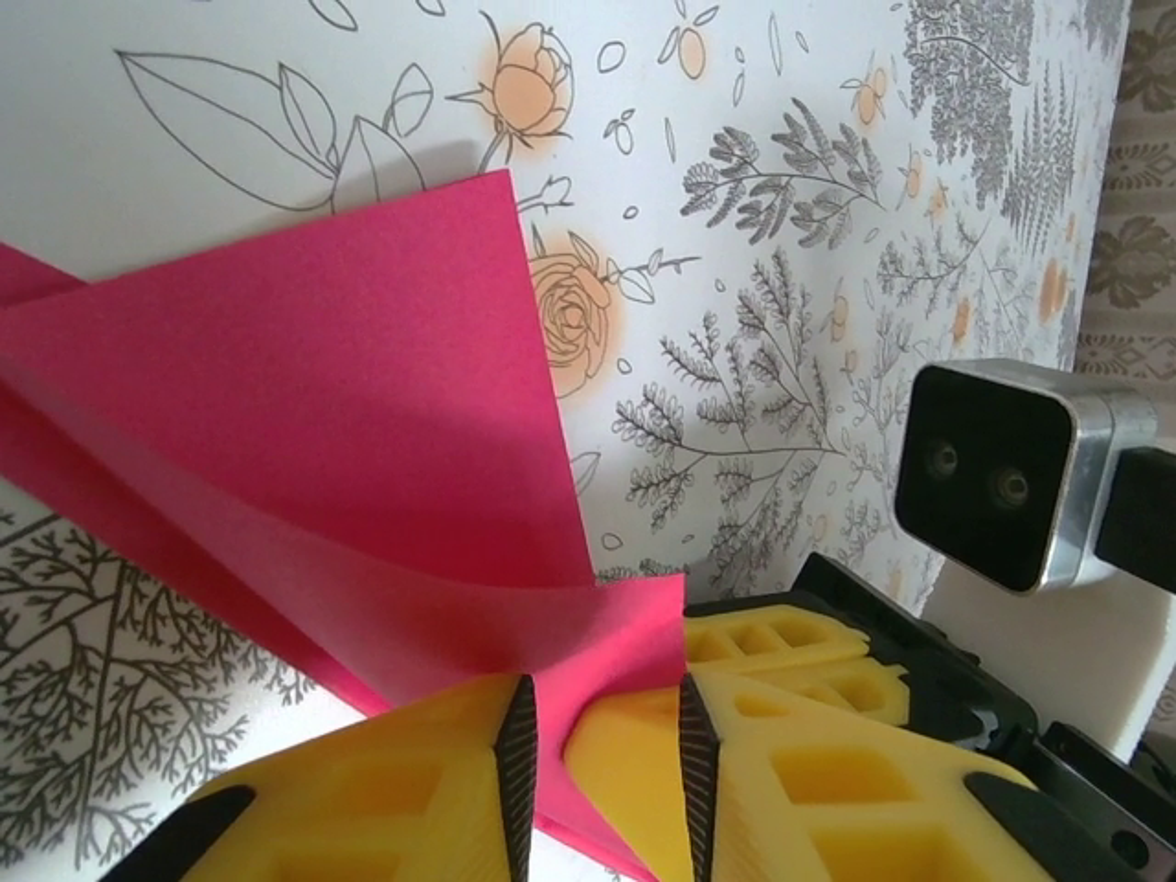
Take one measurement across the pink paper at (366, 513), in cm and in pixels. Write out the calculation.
True size ≈ 6.9 cm
Edge pixels: (278, 651), (527, 265)
Size in pixels = √((527 - 278)² + (651 - 265)²) = 459 px
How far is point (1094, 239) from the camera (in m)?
0.554
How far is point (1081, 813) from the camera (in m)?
0.130
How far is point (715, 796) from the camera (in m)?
0.076
